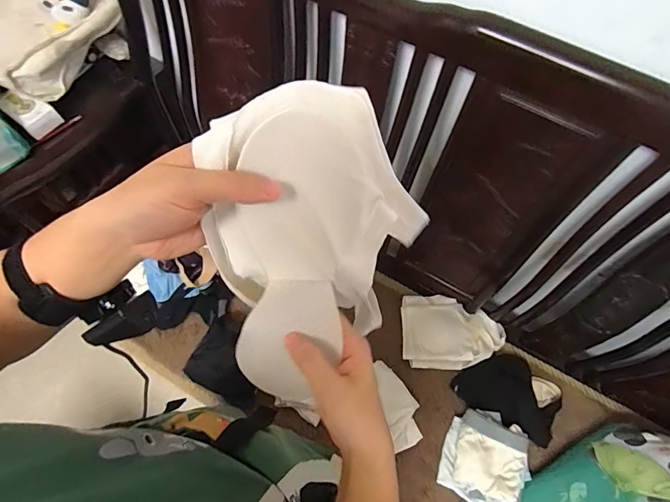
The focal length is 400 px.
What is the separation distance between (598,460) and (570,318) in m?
0.29

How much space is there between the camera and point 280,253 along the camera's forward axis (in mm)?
307

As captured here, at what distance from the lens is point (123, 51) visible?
1.10m

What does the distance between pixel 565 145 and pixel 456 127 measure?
0.551 feet

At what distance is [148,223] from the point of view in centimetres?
24.6

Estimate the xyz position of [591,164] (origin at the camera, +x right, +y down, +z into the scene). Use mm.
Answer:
(381, -129, 585)

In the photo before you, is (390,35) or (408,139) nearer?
(390,35)

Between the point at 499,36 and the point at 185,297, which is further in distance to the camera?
the point at 185,297

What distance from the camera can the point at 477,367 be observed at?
97.3 centimetres

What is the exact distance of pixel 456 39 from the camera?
56.4 cm

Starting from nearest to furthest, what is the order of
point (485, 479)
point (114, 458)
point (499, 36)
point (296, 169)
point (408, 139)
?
point (296, 169) < point (114, 458) < point (499, 36) < point (408, 139) < point (485, 479)

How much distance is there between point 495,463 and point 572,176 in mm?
617

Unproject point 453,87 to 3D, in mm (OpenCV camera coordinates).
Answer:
(187, -258, 624)

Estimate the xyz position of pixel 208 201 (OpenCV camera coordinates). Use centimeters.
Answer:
(-7.7, -3.0, 24.5)

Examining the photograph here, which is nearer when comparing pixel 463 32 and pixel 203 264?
pixel 463 32

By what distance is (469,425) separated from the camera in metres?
0.88

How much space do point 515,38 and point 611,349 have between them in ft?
2.22

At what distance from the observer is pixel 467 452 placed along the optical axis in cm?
84.3

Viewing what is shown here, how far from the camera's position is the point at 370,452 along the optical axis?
0.995 ft

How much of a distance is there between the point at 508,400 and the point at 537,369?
0.454 feet

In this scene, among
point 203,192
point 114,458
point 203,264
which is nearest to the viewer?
point 203,192

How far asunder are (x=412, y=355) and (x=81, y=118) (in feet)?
3.32

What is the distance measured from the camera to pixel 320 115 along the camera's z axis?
259 millimetres
